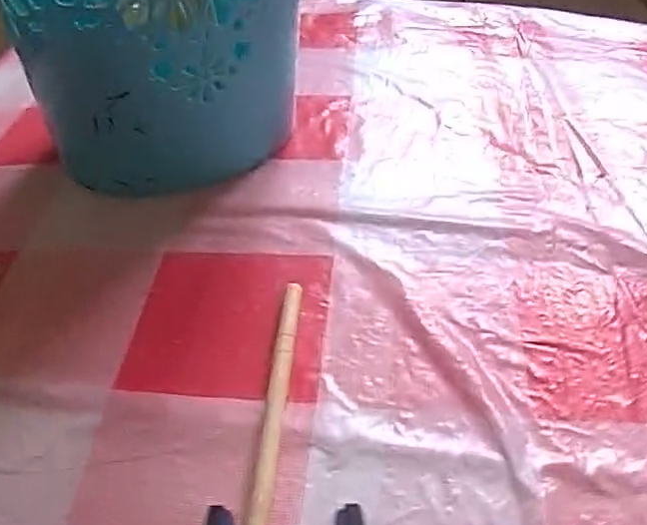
depth from camera for the spot at pixel x=513, y=264
(Unit: millimetres)
I'd say 187 mm.
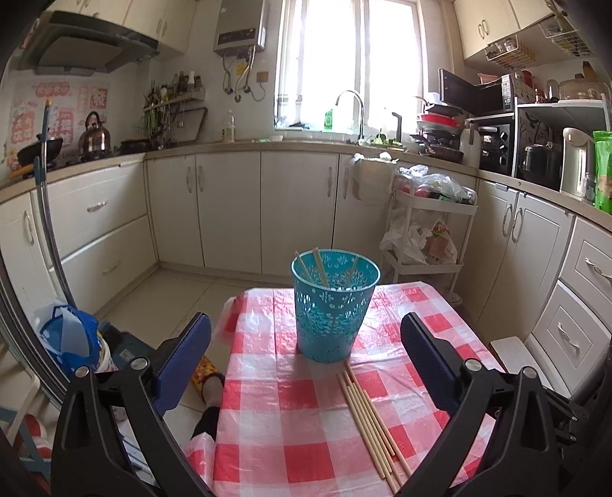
depth from camera for the spot at pixel x=399, y=247
(Unit: millimetres)
I'd say 910 mm.
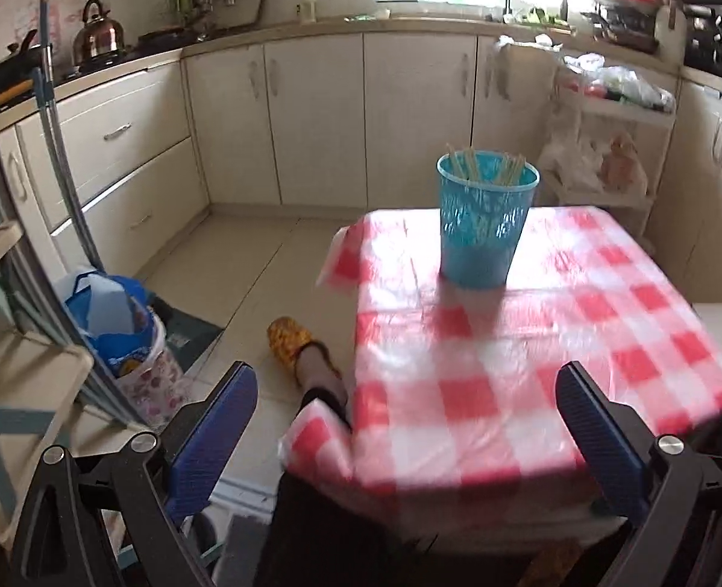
depth from camera for the spot at pixel x=269, y=179
(Unit: millimetres)
I'd say 1436 mm.
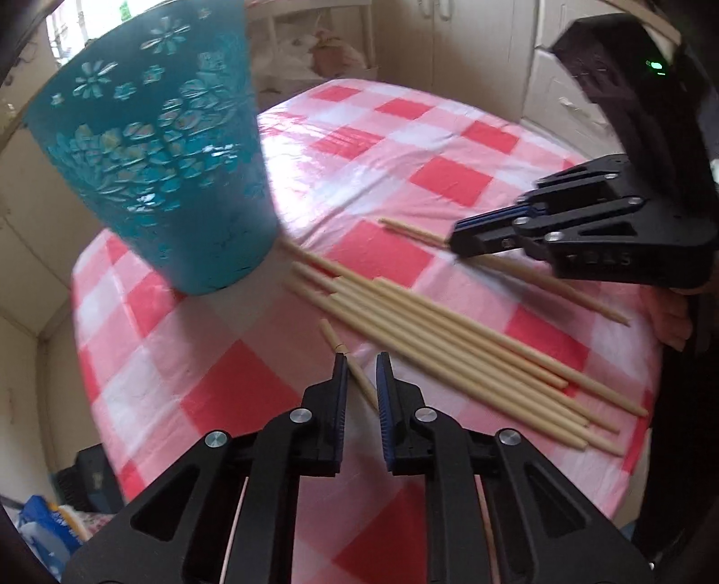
depth from camera for the spot at pixel x=527, y=241
(Unit: millimetres)
I'd say 112 mm.
